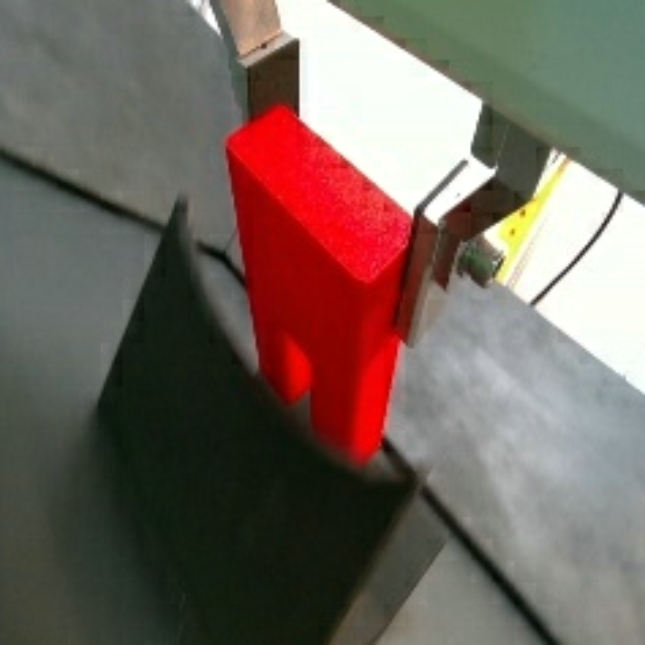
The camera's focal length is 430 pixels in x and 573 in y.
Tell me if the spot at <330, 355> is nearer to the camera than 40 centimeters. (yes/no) yes
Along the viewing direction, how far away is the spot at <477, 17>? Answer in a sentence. From the lens, the spot at <477, 17> is about 9.2 centimeters away.
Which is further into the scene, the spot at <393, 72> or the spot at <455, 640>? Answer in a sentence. Between the spot at <455, 640> and the spot at <393, 72>, the one that lies farther from the camera is the spot at <393, 72>.
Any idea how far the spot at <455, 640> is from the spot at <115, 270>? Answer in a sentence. The actual distance between the spot at <455, 640> and the spot at <115, 270> is close to 26.1 centimeters.
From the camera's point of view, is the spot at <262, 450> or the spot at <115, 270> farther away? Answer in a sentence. In this photo, of the spot at <115, 270> and the spot at <262, 450>, the more distant one is the spot at <115, 270>.
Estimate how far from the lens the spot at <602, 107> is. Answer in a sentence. Measured from the camera, the spot at <602, 107> is 8.1 centimeters away.
